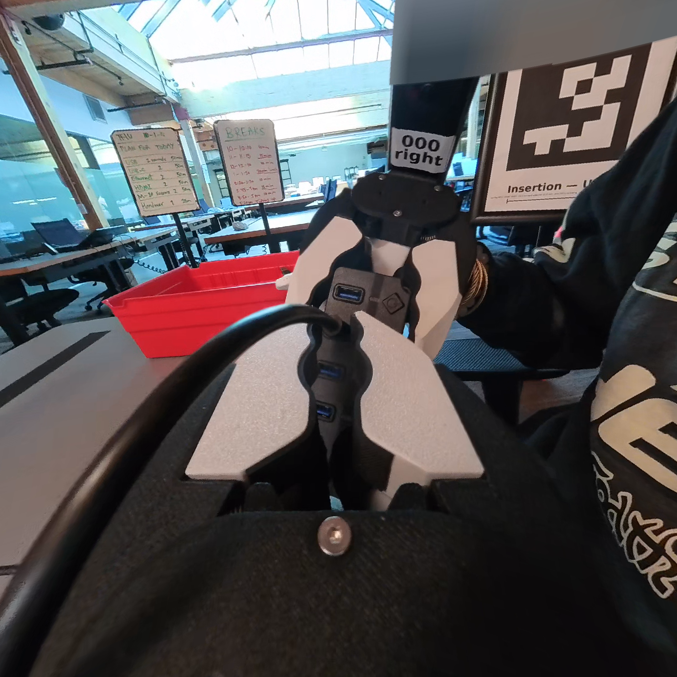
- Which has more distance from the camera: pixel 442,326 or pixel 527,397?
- Pixel 527,397
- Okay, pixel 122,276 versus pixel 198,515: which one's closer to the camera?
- Pixel 198,515
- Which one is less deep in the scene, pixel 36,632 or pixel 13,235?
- Pixel 36,632
